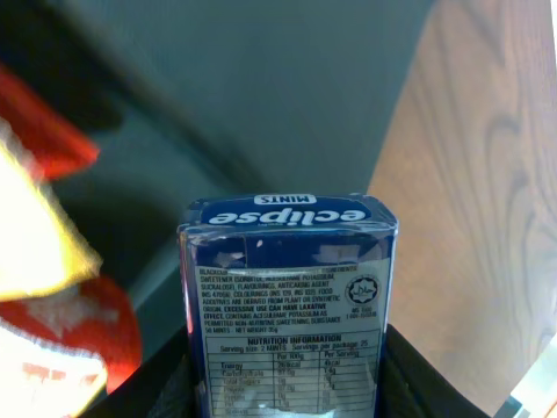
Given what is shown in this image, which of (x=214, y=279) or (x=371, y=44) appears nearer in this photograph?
(x=214, y=279)

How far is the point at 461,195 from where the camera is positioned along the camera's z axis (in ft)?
1.059

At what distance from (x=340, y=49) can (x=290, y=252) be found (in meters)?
0.171

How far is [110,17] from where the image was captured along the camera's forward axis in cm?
14.5

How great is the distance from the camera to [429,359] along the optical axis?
415 mm

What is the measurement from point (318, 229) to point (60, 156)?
10.5cm

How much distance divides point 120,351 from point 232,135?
0.360 ft

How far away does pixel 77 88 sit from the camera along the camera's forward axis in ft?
0.486

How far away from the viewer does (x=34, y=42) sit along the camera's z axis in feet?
0.445

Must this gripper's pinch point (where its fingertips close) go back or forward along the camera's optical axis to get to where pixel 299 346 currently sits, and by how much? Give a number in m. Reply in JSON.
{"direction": "back", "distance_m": 0.025}

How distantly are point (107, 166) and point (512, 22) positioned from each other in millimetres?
295

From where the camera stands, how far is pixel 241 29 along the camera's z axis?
0.567 ft

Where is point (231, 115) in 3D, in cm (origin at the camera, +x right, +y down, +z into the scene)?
(-2.3, -4.6, 18.6)

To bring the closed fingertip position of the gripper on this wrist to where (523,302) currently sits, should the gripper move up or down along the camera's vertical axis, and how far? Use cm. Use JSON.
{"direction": "down", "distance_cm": 9.4}

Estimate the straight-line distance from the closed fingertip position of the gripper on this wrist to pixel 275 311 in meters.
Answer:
0.031

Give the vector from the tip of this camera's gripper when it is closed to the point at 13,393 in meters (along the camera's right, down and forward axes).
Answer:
(-0.078, 0.020, 0.015)

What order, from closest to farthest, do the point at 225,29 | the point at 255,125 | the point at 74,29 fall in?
the point at 74,29
the point at 225,29
the point at 255,125

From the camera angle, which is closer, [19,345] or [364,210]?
[364,210]

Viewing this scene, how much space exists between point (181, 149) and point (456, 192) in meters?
0.241

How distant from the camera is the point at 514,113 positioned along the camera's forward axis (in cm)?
31.9

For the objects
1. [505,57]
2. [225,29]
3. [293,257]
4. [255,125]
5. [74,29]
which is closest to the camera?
[293,257]

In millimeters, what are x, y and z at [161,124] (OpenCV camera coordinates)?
(-52, -38, 170)

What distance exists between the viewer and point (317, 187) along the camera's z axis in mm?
233

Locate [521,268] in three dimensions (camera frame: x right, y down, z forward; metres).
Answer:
(0.300, 0.074, 0.456)

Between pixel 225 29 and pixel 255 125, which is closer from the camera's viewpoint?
pixel 225 29

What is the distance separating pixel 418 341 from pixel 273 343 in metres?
0.363

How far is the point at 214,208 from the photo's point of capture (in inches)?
3.02
